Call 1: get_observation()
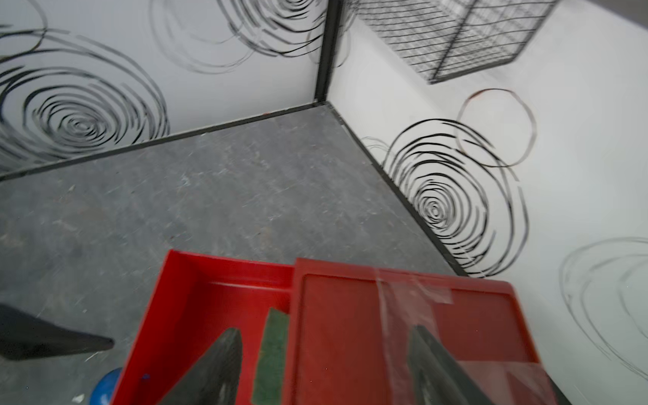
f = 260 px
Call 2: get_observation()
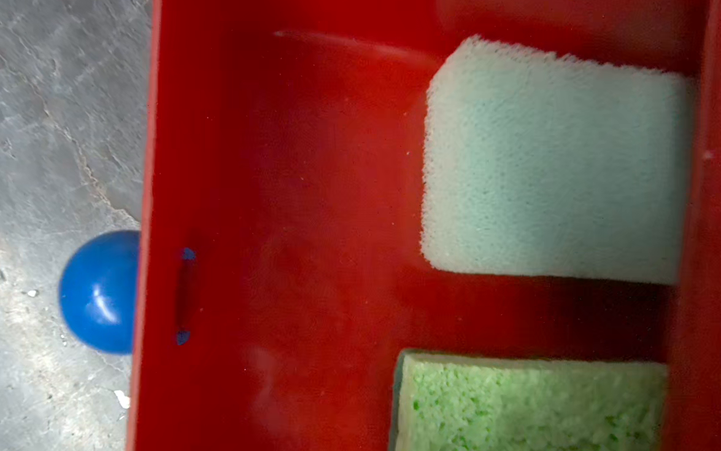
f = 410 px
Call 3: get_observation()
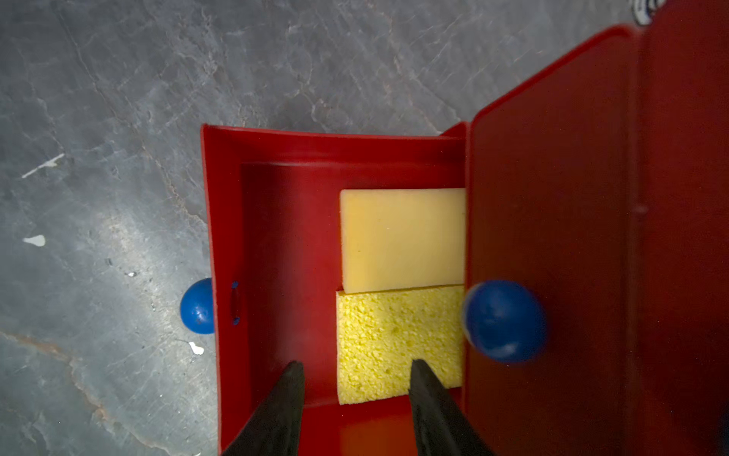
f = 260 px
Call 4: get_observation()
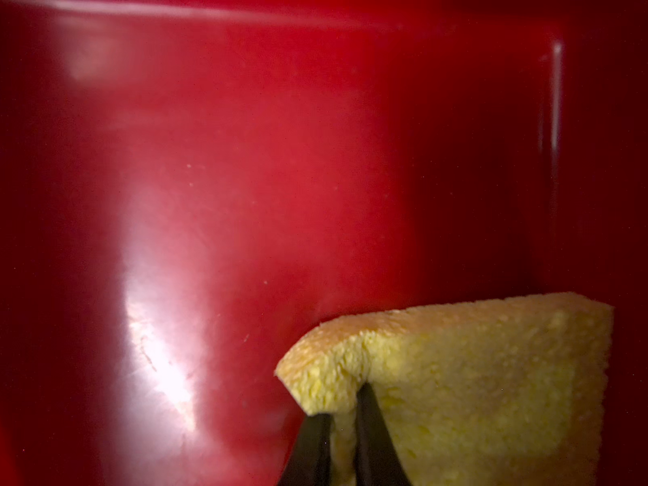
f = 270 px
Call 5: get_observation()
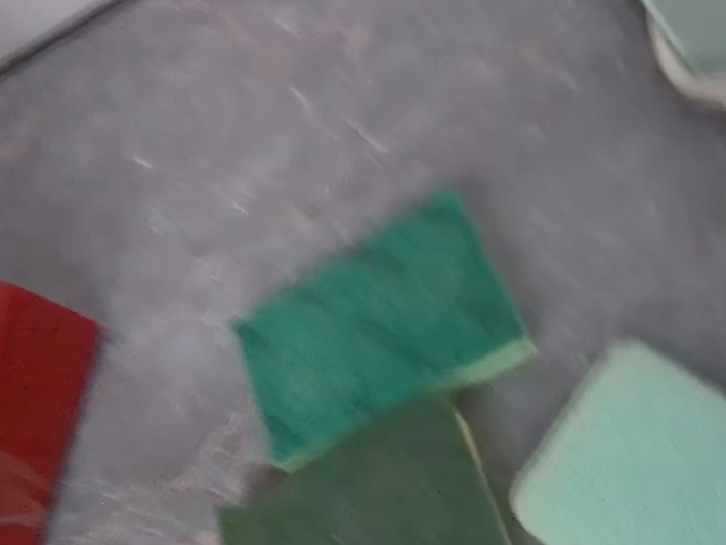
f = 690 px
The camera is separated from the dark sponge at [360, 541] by 25.7 cm.
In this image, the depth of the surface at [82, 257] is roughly 38.8 cm.
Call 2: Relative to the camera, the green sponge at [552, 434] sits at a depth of 14.0 cm.
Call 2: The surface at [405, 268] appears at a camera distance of 15.8 cm.
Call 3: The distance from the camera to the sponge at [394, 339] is 19.6 cm.
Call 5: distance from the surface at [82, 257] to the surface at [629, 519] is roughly 30.8 cm
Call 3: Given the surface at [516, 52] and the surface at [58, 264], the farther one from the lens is the surface at [516, 52].
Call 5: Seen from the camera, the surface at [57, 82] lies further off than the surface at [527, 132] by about 12.9 cm.
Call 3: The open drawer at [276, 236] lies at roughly 19.4 cm from the camera.
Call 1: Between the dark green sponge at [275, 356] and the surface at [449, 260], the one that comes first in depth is the dark green sponge at [275, 356].
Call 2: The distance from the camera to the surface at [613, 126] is 14.4 cm.
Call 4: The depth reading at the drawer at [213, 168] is 8.4 cm.
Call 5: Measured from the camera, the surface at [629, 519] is 22.7 cm away.
